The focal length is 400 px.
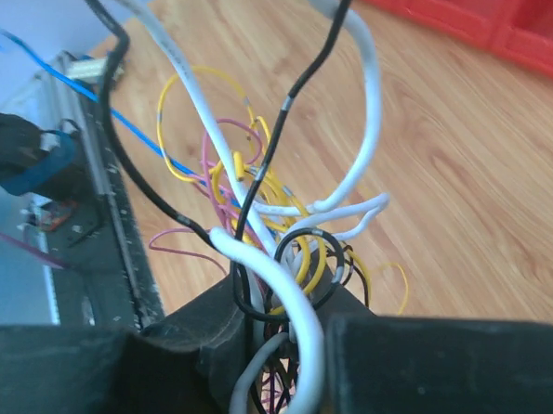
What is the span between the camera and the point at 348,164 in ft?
1.459

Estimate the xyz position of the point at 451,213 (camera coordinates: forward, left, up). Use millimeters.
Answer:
(380, -171, -7)

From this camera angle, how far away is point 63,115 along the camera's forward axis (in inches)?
27.81

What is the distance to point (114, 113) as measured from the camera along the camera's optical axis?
2.119 ft

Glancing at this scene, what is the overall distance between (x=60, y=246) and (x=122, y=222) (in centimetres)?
10.8

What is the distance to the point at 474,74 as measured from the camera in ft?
1.355

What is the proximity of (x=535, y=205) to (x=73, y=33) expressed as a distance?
80.0 cm

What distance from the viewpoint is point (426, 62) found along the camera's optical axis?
0.443 meters

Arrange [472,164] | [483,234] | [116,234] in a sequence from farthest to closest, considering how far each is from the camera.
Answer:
[116,234] → [472,164] → [483,234]

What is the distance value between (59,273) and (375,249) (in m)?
0.450

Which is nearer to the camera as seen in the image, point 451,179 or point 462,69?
point 451,179

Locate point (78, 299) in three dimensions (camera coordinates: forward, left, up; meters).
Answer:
(0.550, 0.266, -0.125)

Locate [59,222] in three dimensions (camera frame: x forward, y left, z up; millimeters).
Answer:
(613, 325, -23)

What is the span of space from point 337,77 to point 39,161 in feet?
1.327

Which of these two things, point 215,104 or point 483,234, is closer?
point 483,234

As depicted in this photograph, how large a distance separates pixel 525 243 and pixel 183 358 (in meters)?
0.379

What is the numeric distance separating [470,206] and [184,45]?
1.614 feet

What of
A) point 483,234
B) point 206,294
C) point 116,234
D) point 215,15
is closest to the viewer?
point 206,294

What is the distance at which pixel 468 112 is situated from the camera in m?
0.403

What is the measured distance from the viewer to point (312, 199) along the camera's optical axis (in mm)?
451

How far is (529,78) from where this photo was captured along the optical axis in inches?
15.22

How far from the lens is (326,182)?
45.0 cm

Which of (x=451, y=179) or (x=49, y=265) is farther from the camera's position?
(x=49, y=265)
